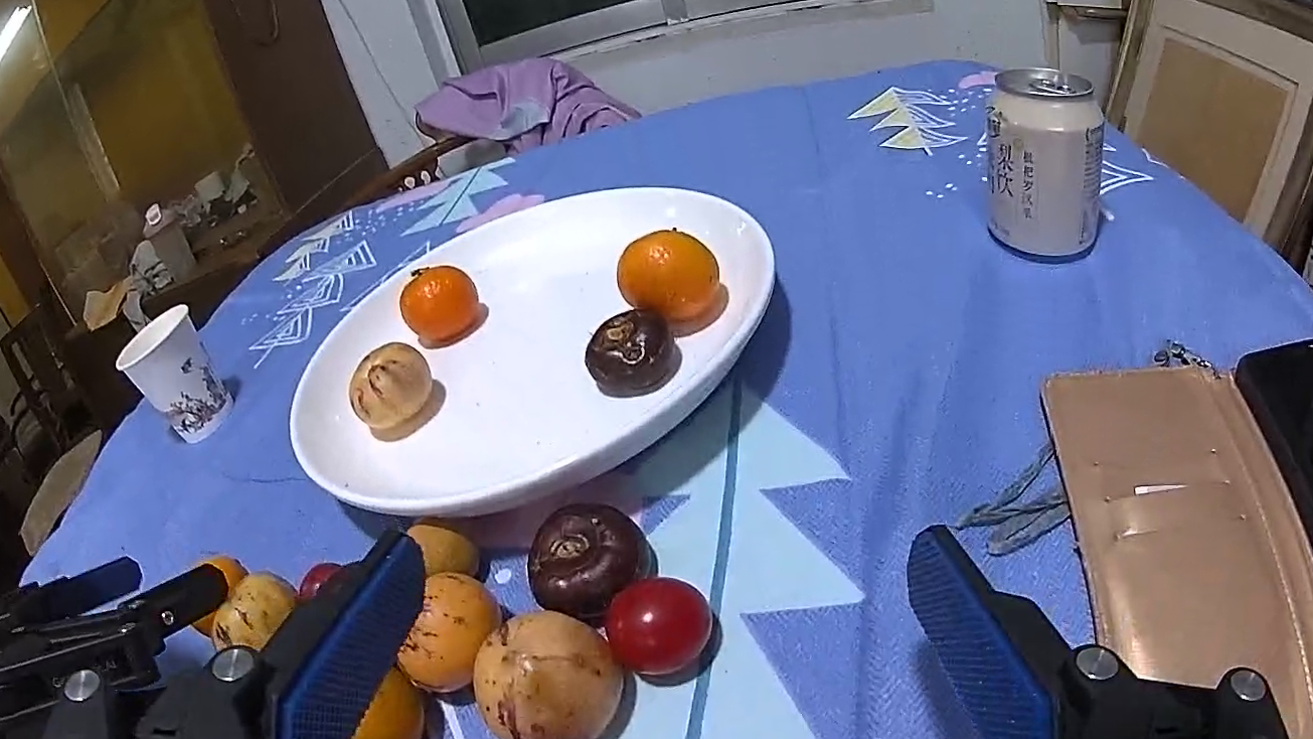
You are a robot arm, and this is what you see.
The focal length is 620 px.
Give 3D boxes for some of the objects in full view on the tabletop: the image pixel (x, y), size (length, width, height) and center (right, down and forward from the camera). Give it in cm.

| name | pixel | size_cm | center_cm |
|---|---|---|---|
| red cherry tomato | [654, 626] | [2.9, 2.2, 2.6] | [0.2, 7.8, 17.0] |

